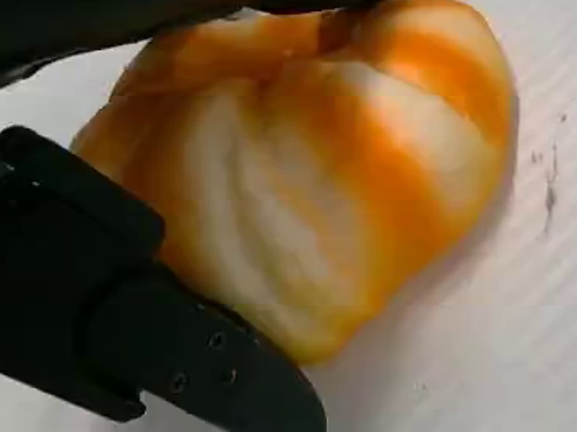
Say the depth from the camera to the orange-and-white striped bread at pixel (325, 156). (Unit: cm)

12.0

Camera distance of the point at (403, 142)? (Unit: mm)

120

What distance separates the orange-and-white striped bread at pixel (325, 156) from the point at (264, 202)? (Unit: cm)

1.5

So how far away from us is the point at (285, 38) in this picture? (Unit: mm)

142

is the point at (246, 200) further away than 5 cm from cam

Yes.

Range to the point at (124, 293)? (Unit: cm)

9.1

